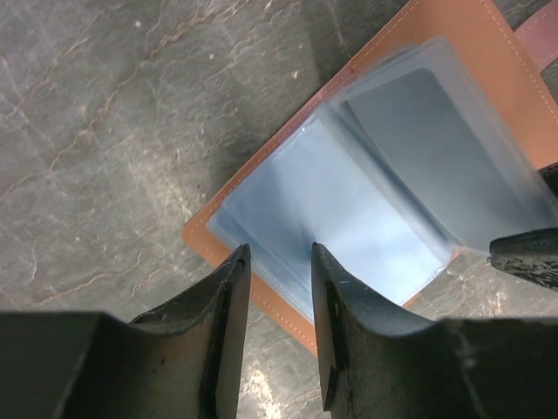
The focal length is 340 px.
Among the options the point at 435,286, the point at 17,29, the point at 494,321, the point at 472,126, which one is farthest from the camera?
the point at 435,286

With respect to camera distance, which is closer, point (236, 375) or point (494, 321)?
point (494, 321)

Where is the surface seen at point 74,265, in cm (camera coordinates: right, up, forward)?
(-9.4, -2.5, 15.1)

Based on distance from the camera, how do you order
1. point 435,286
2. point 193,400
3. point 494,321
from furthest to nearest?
point 435,286 > point 193,400 > point 494,321

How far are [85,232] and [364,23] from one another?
0.483 ft

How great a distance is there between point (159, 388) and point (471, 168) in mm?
106

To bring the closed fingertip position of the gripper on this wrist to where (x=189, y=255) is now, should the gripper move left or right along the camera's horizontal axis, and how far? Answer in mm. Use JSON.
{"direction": "left", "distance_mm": 41}

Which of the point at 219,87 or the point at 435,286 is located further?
the point at 435,286

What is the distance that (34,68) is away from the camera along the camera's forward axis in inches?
5.08

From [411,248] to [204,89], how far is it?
0.372 ft

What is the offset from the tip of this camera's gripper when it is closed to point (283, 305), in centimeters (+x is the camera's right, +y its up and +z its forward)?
(0.2, -2.5, 1.1)

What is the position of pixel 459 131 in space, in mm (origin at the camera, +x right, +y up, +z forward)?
(52, 23, 100)

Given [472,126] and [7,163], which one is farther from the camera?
[7,163]

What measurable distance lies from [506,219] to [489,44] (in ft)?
0.260

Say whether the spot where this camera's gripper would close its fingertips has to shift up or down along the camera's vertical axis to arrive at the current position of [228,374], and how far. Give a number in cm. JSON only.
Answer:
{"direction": "down", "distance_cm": 2.3}

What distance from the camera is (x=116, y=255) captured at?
0.152 meters

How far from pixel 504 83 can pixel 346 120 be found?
7.2 centimetres

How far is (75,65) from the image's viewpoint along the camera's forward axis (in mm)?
130

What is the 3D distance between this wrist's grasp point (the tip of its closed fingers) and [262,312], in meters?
0.037

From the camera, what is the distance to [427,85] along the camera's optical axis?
9.7 centimetres

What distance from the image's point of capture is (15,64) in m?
0.128

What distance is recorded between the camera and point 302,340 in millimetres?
168

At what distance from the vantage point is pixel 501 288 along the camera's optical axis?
17.9 centimetres

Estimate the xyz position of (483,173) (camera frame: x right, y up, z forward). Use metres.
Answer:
(0.062, 0.012, 0.106)

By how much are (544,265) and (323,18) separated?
115mm

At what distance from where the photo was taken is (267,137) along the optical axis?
14.6 cm

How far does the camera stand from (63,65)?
130 mm
